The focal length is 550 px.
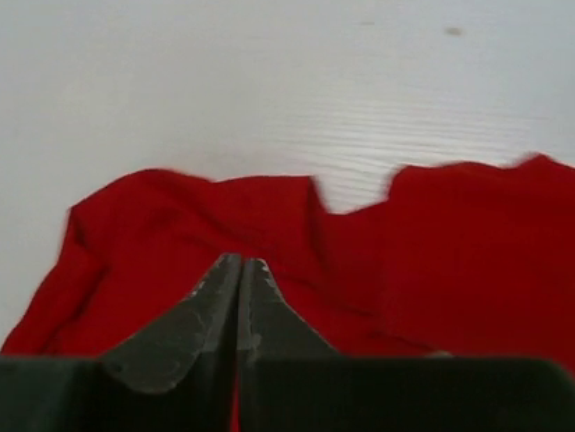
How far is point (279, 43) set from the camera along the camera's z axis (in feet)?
1.251

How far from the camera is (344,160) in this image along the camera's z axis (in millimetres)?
353

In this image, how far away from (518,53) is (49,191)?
34.8cm

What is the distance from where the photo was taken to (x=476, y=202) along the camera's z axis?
322mm

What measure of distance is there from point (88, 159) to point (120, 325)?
13.0cm

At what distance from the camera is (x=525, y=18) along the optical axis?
0.333 m

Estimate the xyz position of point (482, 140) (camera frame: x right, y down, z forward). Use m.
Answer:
(0.116, -0.045, 0.329)

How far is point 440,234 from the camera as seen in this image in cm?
32.4

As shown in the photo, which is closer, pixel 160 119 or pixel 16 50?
pixel 160 119

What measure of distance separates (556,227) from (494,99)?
83mm

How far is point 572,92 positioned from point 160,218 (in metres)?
0.272

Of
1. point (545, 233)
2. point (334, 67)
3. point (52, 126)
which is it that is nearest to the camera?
point (545, 233)

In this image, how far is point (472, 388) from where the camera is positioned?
0.034 metres

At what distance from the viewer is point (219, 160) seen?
14.96 inches

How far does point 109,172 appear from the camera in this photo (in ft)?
1.334

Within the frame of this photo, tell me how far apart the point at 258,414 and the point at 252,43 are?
1.216ft

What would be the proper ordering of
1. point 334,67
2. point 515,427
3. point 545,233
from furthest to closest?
point 334,67 → point 545,233 → point 515,427

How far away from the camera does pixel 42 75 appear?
443mm

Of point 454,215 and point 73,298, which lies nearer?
point 454,215

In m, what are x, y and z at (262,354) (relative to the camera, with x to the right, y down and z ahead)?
(-0.004, 0.021, 0.081)

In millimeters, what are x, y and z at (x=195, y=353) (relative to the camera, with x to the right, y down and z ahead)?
(-14, 21, 83)

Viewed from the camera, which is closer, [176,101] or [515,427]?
[515,427]
